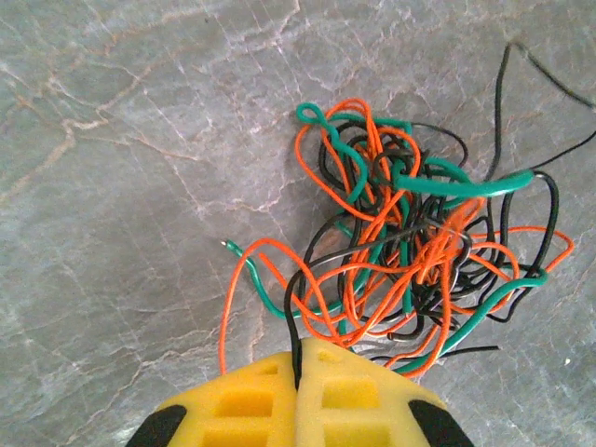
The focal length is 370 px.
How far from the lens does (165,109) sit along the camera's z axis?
0.458 feet

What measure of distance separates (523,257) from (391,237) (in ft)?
0.340

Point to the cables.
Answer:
(400, 242)

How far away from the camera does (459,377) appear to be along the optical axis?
18.6cm

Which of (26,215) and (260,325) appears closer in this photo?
(26,215)

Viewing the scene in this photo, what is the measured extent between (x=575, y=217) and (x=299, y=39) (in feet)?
0.625

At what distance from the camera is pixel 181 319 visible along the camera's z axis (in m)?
0.141

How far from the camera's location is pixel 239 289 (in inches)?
5.86

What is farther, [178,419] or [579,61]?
[579,61]

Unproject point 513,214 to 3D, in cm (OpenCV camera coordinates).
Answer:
(12.0, -0.5, 19.9)

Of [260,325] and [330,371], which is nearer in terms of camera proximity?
[330,371]

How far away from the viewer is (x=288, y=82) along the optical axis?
0.156 meters

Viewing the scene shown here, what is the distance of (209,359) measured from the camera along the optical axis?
0.475 feet

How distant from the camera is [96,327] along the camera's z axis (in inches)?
5.18

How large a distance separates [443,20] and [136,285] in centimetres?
19.0

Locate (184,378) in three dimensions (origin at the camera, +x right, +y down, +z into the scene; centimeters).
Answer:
(-4.2, 6.0, 14.2)

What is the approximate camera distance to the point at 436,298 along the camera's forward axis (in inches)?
6.07

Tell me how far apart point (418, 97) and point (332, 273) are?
0.099 meters
